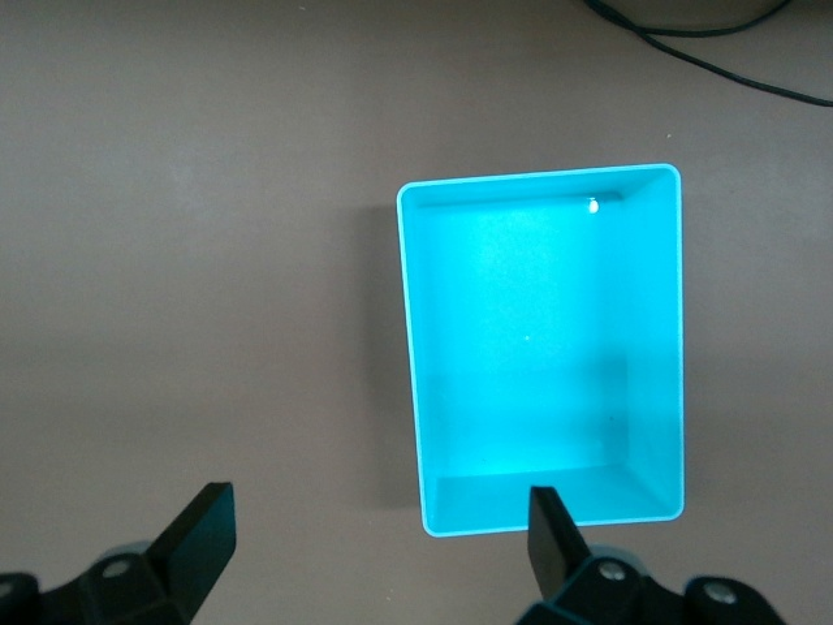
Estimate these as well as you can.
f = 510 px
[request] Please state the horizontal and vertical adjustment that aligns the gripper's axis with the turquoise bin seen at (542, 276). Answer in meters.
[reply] right 0.14 meters / up 0.06 meters
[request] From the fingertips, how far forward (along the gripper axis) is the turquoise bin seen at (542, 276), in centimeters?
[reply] 37 centimeters
